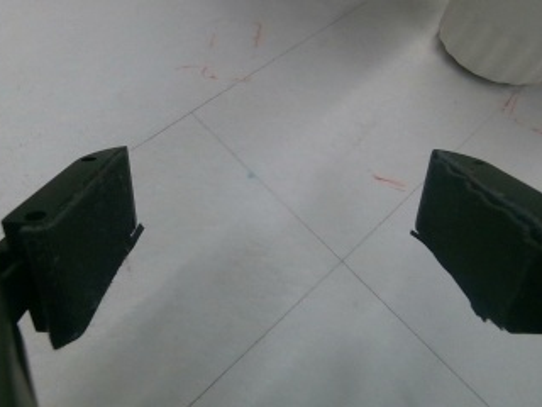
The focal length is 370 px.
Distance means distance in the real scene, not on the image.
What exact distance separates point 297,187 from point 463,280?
8.0 cm

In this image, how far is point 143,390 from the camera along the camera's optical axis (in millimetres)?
115

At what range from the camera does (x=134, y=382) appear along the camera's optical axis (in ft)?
0.380

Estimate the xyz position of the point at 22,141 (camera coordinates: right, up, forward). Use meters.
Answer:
(-0.107, 0.027, 0.153)

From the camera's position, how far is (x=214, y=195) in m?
0.149

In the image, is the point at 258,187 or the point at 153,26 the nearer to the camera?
the point at 258,187

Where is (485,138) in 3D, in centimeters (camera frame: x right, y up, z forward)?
(9.7, 3.0, 17.2)

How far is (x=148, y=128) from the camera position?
6.33 inches

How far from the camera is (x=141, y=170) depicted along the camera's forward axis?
151 millimetres

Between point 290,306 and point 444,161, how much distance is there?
0.073 meters

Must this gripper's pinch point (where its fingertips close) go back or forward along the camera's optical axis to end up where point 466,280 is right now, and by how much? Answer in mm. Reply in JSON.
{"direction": "back", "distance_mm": 25}

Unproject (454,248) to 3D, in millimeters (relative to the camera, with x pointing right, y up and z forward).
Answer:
(42, -10, 86)

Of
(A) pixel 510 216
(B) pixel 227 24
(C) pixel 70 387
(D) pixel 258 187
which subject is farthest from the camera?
(B) pixel 227 24

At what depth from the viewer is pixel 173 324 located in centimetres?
12.5

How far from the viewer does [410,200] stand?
0.508 ft

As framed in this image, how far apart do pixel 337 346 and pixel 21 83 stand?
0.181 meters

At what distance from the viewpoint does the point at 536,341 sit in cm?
13.3

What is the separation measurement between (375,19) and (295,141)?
0.305 ft

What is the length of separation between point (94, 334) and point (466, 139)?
0.173 meters

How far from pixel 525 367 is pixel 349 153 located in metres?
0.100

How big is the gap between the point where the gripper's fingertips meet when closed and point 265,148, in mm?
56

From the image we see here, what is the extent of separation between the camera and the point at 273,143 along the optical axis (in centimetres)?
16.2

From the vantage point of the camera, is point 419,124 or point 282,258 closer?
point 282,258

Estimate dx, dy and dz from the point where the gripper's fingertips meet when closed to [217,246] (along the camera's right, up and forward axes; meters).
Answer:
(-0.020, -0.021, 0.031)

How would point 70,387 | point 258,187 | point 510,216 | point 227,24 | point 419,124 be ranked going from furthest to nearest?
1. point 227,24
2. point 419,124
3. point 258,187
4. point 70,387
5. point 510,216

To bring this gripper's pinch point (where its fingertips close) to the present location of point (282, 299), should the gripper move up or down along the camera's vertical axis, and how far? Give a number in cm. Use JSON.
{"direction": "down", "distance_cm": 3.9}

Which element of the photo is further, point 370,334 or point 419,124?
point 419,124
